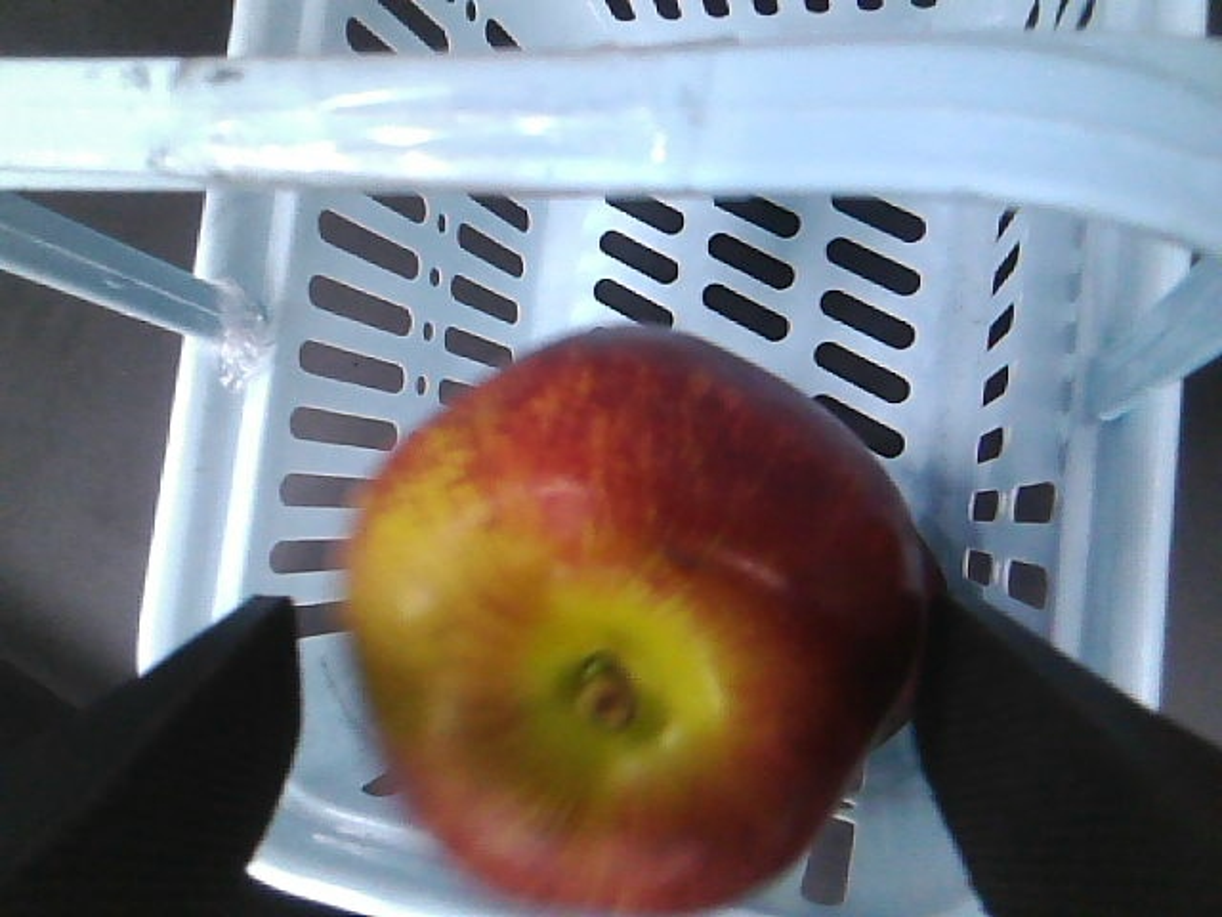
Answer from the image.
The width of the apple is seven centimetres.
